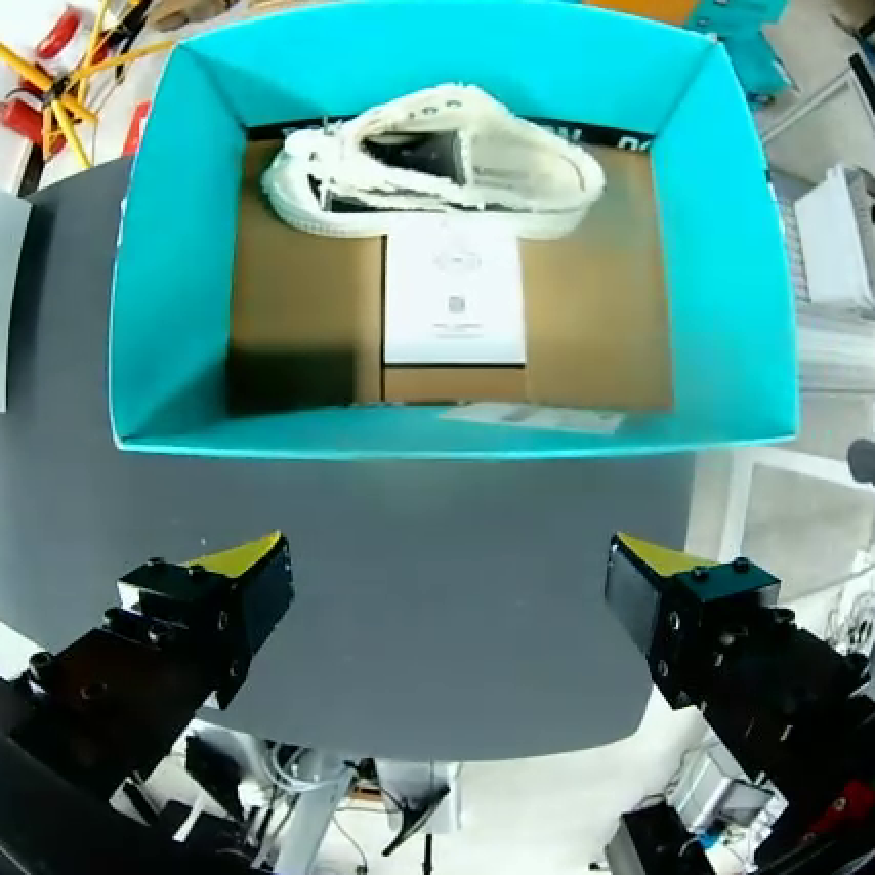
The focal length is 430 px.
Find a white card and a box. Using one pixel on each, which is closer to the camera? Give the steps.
White card: pixel (455, 287), depth ≈ 34.6 cm
Box: pixel (451, 39), depth ≈ 22.8 cm
Depths: 22.8 < 34.6
Closer to the camera: box
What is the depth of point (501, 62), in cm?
24.9
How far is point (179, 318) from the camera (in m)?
0.262
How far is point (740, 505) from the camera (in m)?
1.089
